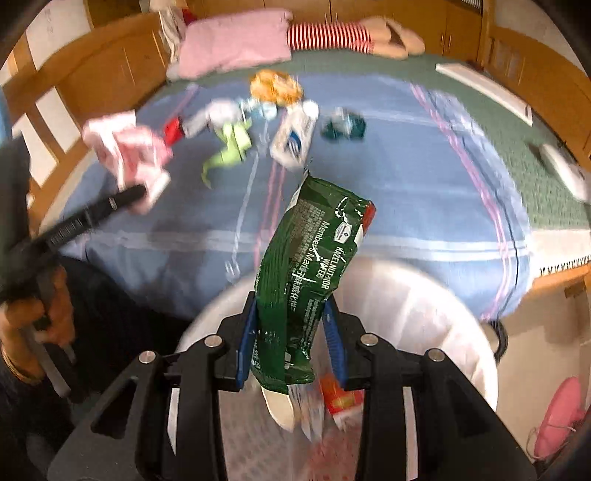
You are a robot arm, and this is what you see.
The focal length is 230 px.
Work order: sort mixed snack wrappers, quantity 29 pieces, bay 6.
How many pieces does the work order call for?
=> 29 pieces
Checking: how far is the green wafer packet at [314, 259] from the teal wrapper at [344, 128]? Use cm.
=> 29.7
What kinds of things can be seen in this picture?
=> Wrappers, a bed, pillows, a white tub, grippers
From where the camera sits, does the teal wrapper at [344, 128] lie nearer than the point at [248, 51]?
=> Yes.
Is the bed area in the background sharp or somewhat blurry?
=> Somewhat blurry
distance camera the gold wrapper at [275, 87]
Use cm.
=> 33.6
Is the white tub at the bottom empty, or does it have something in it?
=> The white tub already has some wrappers in it.
